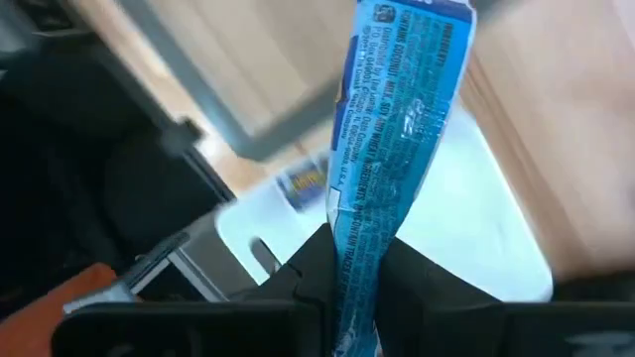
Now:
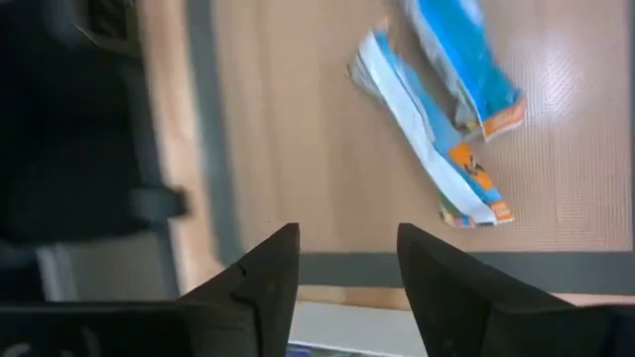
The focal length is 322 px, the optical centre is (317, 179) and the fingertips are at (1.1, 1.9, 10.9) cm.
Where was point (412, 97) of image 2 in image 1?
out of view
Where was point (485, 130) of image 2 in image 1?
out of view
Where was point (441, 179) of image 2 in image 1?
out of view
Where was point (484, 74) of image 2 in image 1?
out of view
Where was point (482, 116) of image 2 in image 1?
out of view
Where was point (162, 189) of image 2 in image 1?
[173, 126]
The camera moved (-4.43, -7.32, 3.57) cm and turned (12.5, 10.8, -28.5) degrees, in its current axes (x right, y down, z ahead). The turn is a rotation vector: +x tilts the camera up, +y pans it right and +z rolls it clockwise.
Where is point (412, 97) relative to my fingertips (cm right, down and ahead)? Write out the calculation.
Match in image 1: out of view, so can't triangulate
Depth ≈ 18.3 cm
Right of the camera = (x - centre x) * depth / focal length = (412 - 317) * 18.3 / 322 = 5.4 cm
Down from the camera = (y - centre y) * depth / focal length = (97 - 179) * 18.3 / 322 = -4.7 cm
From the fingertips = (right, down, depth) - fingertips = (5.4, -4.7, 18.3) - (1.1, 1.9, 10.9) = (4.3, -6.6, 7.4) cm
Between the fingers? no
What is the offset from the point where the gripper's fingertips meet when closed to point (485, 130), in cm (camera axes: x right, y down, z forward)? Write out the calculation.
Match in image 1: out of view, so can't triangulate
Depth ≈ 18.3 cm
Right of the camera = (x - centre x) * depth / focal length = (485 - 317) * 18.3 / 322 = 9.5 cm
Down from the camera = (y - centre y) * depth / focal length = (130 - 179) * 18.3 / 322 = -2.8 cm
From the fingertips = (right, down, depth) - fingertips = (9.5, -2.8, 18.3) - (1.1, 1.9, 10.9) = (8.4, -4.7, 7.4) cm
Between the fingers? no
